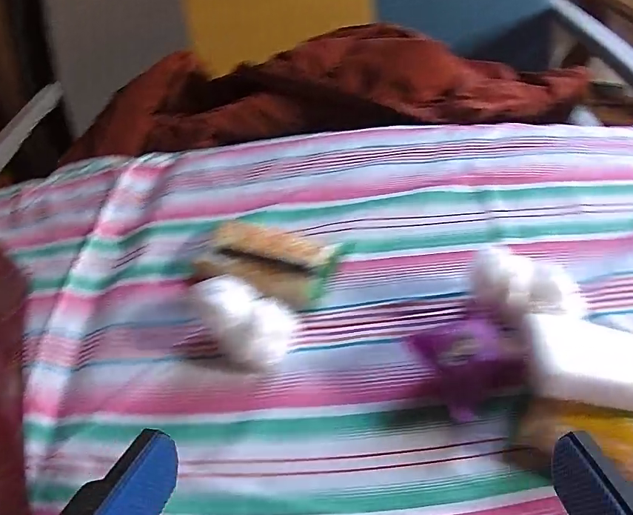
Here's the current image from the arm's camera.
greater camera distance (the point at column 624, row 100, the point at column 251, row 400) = the point at column 624, row 100
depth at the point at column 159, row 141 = 570 millimeters
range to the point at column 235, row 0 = 826 millimeters
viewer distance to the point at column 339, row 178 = 393 millimeters
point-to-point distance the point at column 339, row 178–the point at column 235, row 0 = 664 millimeters
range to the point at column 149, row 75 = 590 millimeters
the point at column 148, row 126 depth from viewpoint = 588 millimeters
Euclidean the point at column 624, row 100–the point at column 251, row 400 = 1490 millimeters
